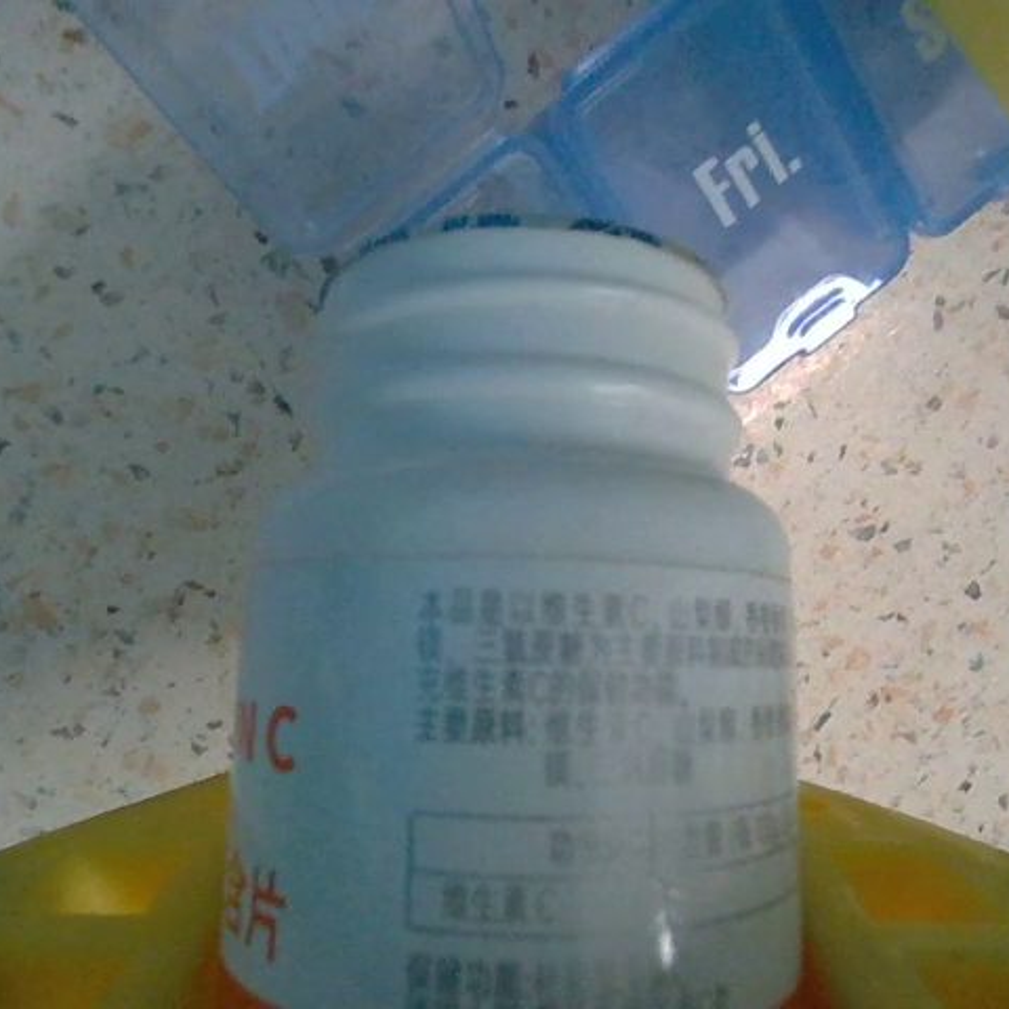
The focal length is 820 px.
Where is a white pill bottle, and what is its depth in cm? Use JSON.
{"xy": [516, 778], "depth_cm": 4.9}
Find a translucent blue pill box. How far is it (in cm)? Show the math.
Position in the image: (780, 137)
Opposite edges: (236, 195), (1005, 195)
Size in pixels = 1005 − 236 = 769 px
Actual size ≈ 9.8 cm
Distance from the camera = focal length × actual size / size in pixels = 820 × 9.8 / 769 = 10.4 cm
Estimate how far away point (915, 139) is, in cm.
10.1
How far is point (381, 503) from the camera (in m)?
0.054
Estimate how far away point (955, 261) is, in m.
0.118
